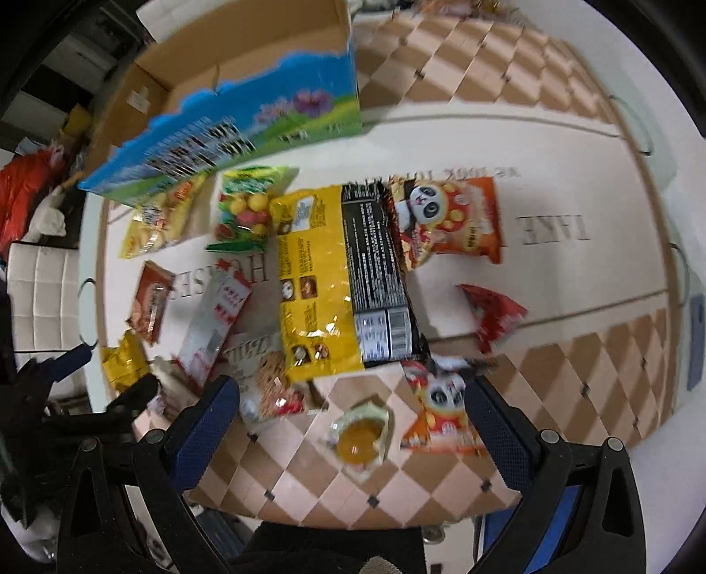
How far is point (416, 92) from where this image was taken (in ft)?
0.579

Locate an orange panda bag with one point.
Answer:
(450, 221)

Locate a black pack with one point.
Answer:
(380, 270)

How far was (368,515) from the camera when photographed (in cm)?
15.4

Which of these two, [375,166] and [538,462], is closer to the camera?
[538,462]

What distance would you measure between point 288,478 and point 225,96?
27.4cm

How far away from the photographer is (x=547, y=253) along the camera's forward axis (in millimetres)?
149

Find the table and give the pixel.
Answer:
(552, 353)

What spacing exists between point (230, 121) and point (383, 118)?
4.63 inches

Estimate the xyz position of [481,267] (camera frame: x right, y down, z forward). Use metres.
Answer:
(0.081, -0.021, 0.156)

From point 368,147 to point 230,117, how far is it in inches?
4.20

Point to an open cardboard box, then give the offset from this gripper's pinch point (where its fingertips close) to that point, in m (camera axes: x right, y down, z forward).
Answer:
[247,102], offset (-0.072, -0.173, 0.012)

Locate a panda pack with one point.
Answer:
(441,406)

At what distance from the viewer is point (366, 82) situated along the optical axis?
0.607ft

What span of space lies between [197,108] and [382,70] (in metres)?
0.165

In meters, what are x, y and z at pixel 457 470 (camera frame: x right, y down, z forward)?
(0.072, 0.115, 0.148)

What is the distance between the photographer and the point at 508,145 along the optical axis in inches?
6.29

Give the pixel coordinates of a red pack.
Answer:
(492, 314)

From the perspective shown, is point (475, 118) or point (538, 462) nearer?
point (538, 462)

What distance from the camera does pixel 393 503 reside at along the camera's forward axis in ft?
0.501

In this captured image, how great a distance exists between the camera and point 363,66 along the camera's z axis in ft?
0.613

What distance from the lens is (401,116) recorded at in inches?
6.95
